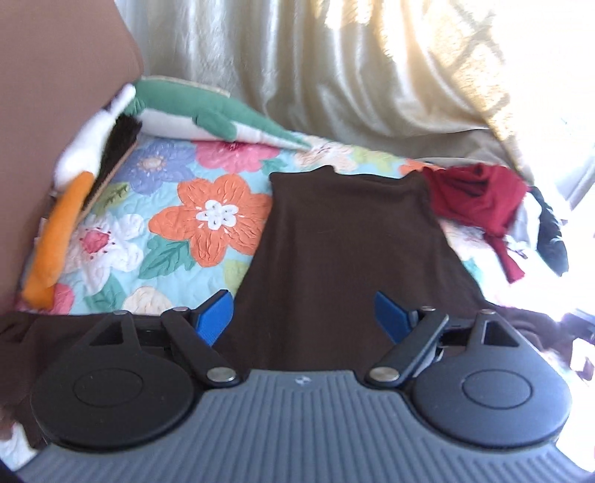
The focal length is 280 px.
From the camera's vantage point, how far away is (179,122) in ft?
1.360

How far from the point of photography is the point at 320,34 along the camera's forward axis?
0.584 m

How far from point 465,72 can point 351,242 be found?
1.856ft

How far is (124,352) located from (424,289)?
1.280ft

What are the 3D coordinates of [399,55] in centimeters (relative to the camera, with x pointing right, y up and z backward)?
(25.1, 44.5, -57.1)

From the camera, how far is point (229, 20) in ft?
1.875

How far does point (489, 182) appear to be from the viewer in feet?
1.570

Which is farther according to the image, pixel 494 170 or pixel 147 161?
pixel 494 170

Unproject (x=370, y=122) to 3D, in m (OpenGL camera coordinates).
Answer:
(0.197, 0.307, -0.737)

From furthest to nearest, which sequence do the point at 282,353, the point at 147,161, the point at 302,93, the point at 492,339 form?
the point at 302,93, the point at 147,161, the point at 282,353, the point at 492,339

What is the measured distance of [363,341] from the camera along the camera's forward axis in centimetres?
30.3

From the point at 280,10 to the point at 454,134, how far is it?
23.41 inches

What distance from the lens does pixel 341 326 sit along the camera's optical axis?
1.020 feet

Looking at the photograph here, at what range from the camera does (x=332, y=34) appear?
0.572 meters

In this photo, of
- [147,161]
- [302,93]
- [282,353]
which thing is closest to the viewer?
[282,353]

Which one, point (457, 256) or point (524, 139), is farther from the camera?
point (524, 139)

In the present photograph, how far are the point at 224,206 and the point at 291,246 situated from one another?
0.123 meters

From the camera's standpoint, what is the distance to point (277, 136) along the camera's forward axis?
1.612 ft

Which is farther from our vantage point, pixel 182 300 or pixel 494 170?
pixel 494 170

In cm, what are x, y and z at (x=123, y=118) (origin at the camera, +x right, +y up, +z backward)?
(-29.4, 18.6, -36.4)

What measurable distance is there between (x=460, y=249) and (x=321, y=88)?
1.800 ft

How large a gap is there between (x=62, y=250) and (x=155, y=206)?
16.9 cm

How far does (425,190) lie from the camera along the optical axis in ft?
1.740
